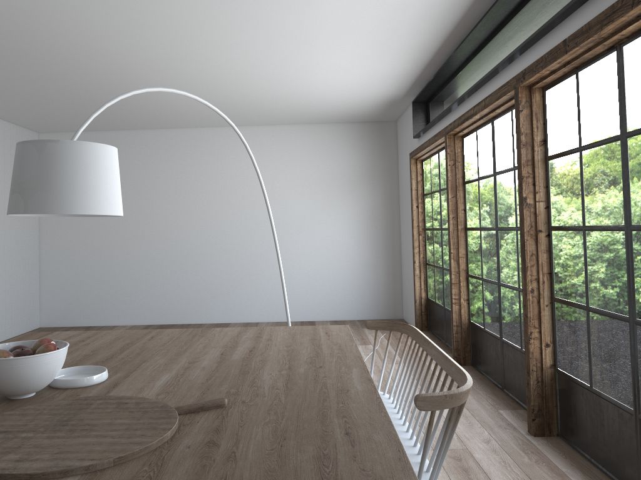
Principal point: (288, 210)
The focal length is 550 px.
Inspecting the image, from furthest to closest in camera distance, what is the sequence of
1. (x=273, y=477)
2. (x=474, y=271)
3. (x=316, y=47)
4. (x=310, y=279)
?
(x=310, y=279) > (x=474, y=271) > (x=316, y=47) > (x=273, y=477)

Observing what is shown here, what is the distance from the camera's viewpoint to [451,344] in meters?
5.85

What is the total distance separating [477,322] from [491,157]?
1500mm

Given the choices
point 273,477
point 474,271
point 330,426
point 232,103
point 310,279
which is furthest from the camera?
point 310,279

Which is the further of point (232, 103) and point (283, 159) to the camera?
point (283, 159)

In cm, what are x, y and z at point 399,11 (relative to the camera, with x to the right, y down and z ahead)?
(78, -142, 395)

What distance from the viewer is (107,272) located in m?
8.03

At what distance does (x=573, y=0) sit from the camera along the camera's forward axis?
264cm

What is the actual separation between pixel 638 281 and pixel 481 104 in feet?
6.69

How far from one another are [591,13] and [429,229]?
426 cm

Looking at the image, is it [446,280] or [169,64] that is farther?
[446,280]

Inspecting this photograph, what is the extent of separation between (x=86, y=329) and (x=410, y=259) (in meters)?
4.56

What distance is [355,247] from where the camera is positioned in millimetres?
7932

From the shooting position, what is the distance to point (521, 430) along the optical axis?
349cm

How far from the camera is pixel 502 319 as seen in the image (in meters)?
4.28

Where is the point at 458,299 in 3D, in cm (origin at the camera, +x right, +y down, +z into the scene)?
(159, 83, 518)

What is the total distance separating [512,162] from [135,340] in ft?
9.33

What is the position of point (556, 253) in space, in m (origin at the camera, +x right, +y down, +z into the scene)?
(1.62, 0.26, 3.34)

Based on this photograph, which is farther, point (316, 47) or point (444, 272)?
point (444, 272)

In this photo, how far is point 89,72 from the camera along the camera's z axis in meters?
5.19

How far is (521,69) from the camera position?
3.43m

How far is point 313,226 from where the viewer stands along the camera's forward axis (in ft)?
26.1

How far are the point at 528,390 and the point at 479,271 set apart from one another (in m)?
1.52
